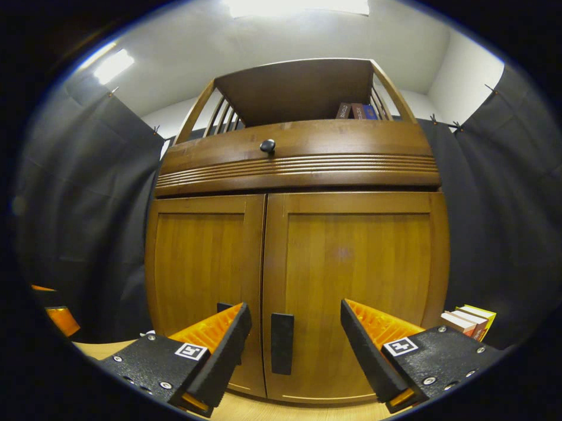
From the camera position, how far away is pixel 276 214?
27.9 centimetres

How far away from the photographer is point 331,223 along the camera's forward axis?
0.256 meters

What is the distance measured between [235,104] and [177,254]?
29.52 inches

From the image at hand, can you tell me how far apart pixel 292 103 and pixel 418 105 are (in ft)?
6.279

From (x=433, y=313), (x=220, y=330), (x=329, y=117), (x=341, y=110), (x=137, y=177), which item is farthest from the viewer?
(x=137, y=177)

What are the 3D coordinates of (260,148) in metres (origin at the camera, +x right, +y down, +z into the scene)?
(-0.034, -0.117, 0.296)

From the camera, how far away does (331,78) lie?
0.510 meters

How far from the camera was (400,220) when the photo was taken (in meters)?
0.227

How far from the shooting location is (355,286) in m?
0.224

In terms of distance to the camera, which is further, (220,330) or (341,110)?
(341,110)

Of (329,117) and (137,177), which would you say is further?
(137,177)

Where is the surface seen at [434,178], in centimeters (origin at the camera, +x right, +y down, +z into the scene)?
(23.7, -5.9, 22.0)

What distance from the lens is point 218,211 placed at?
1.012ft

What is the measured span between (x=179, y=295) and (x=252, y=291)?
0.549 ft

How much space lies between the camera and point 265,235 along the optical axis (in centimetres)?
27.6

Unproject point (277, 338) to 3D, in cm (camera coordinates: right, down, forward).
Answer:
(-0.8, 19.9, 20.4)

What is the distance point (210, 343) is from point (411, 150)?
369 millimetres

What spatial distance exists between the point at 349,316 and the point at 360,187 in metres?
0.207

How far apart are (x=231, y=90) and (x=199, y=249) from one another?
71.5 centimetres

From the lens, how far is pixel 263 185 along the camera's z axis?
0.968 ft

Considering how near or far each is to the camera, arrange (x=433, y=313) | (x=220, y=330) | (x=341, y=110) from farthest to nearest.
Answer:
(x=341, y=110) → (x=433, y=313) → (x=220, y=330)

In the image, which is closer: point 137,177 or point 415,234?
point 415,234

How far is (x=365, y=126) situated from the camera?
28.2cm
